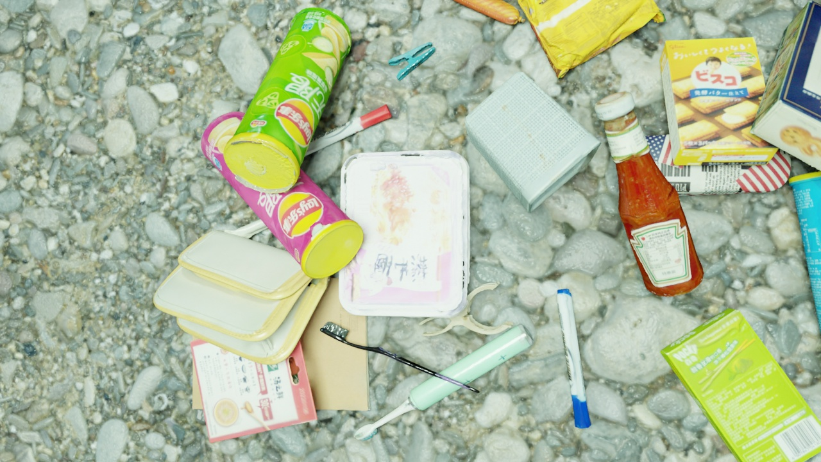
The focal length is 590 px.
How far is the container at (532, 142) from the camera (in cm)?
61.0
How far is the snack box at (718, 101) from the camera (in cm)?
58.7
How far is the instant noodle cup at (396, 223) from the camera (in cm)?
63.6
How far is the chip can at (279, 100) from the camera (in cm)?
60.6
